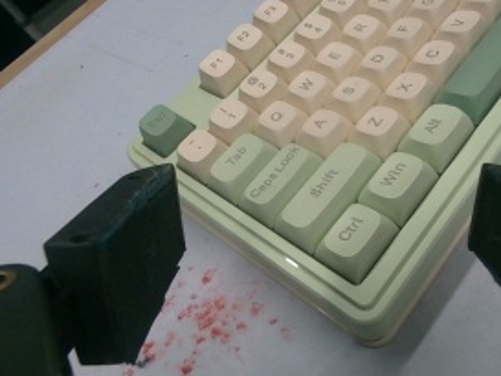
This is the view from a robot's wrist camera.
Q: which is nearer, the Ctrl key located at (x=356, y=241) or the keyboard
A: the Ctrl key
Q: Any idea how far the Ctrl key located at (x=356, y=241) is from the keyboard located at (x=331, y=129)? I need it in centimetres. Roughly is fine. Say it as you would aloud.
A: five centimetres
